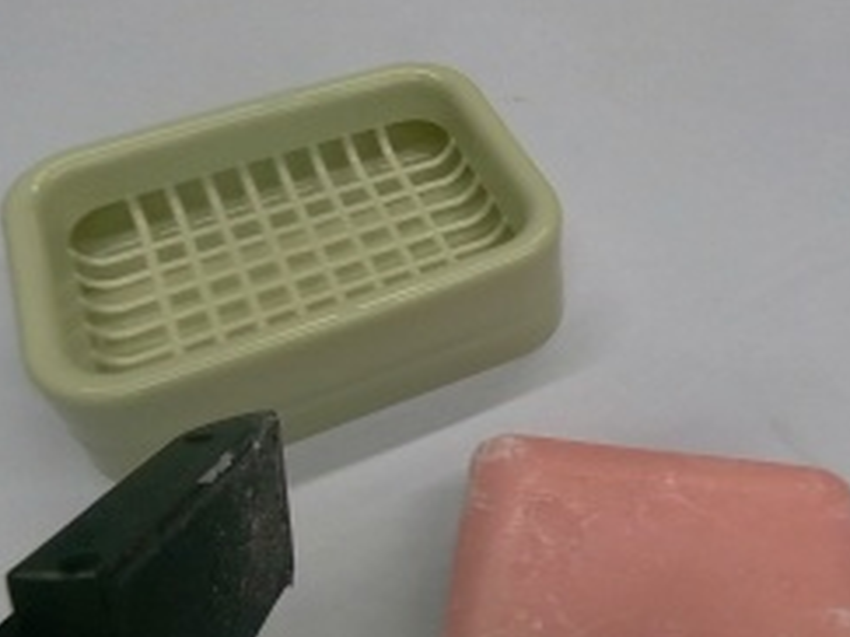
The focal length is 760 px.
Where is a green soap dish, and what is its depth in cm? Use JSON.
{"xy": [285, 257], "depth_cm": 19.1}
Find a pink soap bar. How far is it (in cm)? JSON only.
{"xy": [659, 614], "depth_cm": 12.9}
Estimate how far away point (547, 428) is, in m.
0.184
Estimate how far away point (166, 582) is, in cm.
6.8
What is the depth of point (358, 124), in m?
0.210
